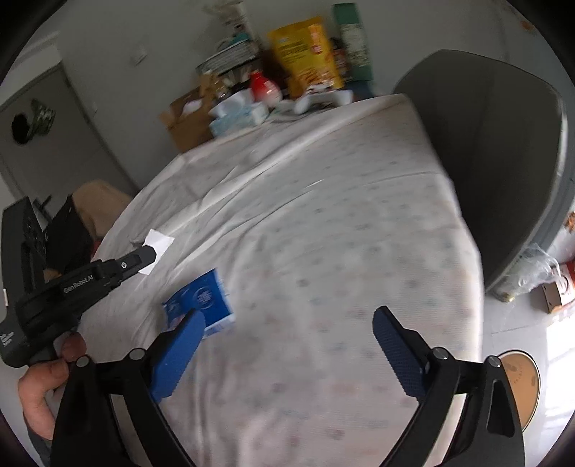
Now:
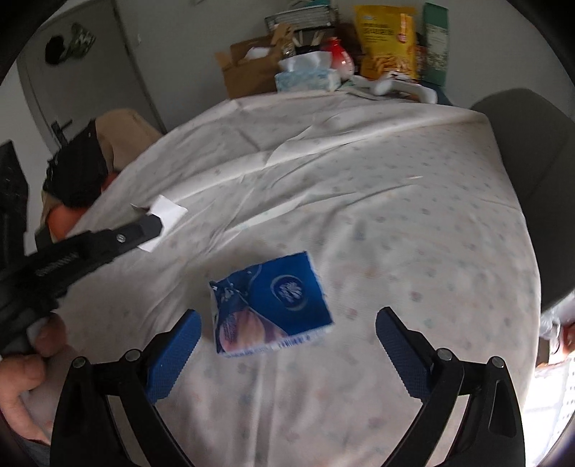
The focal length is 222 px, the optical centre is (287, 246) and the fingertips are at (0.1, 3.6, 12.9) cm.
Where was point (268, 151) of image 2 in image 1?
[201, 199]
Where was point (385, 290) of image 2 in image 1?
[277, 283]
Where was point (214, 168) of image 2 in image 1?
[165, 222]
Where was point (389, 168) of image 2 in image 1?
[292, 183]
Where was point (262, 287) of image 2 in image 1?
[188, 298]
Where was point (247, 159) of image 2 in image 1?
[186, 210]
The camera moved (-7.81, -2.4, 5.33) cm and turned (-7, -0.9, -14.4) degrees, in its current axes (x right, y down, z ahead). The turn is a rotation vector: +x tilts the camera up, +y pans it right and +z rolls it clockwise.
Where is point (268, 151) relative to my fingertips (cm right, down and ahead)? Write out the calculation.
Same point in image 1: (201, 199)
Lens distortion: too large to triangulate
Depth by eye ≈ 24.8 cm
Right of the camera ≈ -2.3 cm
Down from the camera ≈ -11.5 cm
Offset = (right, down, depth) - fingertips = (-2.3, -11.5, 24.8) - (0.1, 3.6, 12.9) = (-2.4, -15.1, 11.9) cm
If I closed now, would that point be between the fingertips? no
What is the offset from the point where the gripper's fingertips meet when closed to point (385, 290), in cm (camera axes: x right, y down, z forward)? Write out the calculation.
Same point in image 1: (277, 283)
Lens distortion: too large to triangulate
Depth by eye ≈ 13.9 cm
Right of the camera ≈ 6.7 cm
Down from the camera ≈ 3.0 cm
Offset = (right, down, depth) - fingertips = (6.7, 3.0, 13.9) - (0.1, 3.6, 12.9) = (6.6, -0.6, 1.0) cm
If I closed now, would that point be between the fingertips? no
